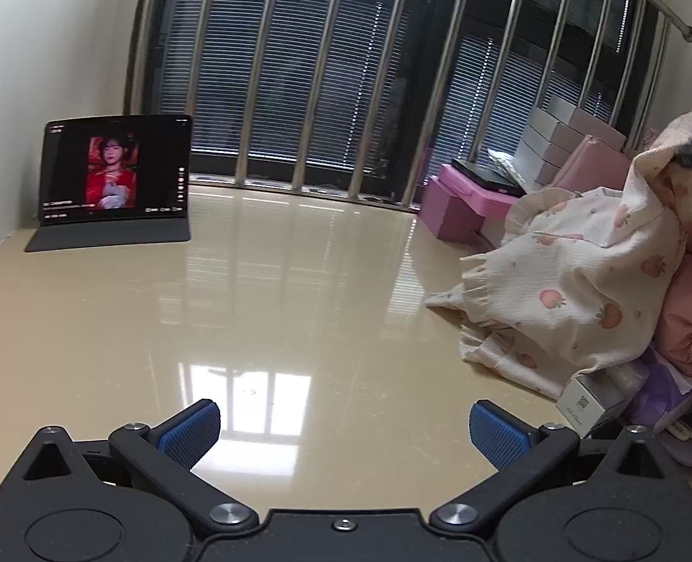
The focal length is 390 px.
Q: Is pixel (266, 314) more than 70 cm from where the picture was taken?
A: no
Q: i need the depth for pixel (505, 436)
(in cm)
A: 10.4
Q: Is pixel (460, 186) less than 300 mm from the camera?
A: no
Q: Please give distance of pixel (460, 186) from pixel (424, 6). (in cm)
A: 43.9
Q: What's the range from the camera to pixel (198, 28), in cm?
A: 62.2
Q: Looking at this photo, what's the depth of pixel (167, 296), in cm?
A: 43.5
